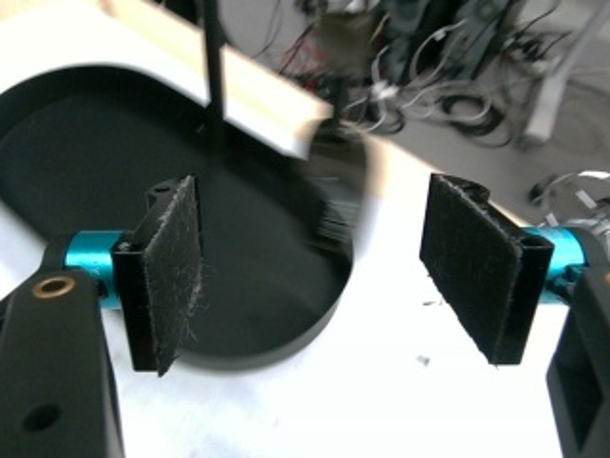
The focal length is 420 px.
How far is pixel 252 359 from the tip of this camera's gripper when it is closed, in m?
0.12

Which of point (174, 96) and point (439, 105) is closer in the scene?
point (174, 96)

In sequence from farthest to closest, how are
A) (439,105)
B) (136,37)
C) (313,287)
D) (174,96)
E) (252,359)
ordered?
(439,105)
(136,37)
(174,96)
(313,287)
(252,359)

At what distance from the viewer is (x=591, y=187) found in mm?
1200

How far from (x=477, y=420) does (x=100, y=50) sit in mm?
439

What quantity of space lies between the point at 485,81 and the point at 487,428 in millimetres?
1505

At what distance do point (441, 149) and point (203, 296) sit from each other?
1148mm

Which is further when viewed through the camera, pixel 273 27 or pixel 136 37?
pixel 273 27

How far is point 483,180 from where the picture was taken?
3.957 feet

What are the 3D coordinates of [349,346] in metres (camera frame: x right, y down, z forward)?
(0.026, 0.070, 0.250)

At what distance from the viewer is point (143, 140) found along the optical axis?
327 millimetres

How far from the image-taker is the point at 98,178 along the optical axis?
300 mm

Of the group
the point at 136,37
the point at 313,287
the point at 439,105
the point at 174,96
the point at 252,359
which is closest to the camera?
the point at 252,359

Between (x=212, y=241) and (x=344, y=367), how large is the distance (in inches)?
4.60

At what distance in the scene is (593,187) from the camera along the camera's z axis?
1.20m

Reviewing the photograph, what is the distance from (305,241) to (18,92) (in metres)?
0.25

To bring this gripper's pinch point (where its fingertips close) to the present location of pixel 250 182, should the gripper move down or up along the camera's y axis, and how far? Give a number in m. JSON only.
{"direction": "up", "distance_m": 0.043}

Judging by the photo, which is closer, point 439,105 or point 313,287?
point 313,287

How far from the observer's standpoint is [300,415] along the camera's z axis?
0.728ft

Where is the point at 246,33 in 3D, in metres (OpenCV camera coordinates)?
(-0.221, -0.736, 1.543)

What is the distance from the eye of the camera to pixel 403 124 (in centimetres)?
131.1

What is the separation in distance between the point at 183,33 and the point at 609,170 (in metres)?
1.32

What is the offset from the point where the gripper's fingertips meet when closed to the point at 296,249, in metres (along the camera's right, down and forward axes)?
(-0.008, 0.005, 0.165)

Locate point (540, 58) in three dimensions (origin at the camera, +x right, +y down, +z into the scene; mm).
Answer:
(853, -621, 1554)

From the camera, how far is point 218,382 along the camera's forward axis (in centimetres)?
22.6

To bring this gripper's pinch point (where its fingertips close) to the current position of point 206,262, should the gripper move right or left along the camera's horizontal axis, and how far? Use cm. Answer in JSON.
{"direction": "left", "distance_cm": 6.6}

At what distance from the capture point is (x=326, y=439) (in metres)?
0.22
